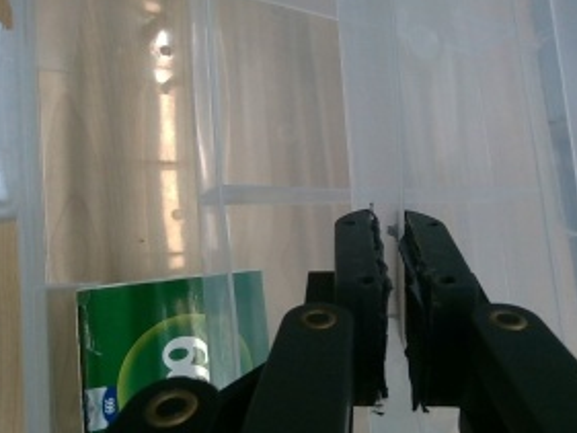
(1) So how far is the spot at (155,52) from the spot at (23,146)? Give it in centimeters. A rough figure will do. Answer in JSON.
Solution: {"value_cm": 15}
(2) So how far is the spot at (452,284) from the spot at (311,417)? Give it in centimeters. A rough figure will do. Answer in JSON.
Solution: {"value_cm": 4}
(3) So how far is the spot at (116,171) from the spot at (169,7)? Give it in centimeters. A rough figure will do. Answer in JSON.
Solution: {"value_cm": 12}
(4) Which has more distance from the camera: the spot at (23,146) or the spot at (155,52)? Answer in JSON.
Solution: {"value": "spot at (155,52)"}
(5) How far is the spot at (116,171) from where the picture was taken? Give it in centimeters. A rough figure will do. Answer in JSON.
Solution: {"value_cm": 27}
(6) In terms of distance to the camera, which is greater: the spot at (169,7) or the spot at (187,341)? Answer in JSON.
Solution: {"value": "spot at (169,7)"}
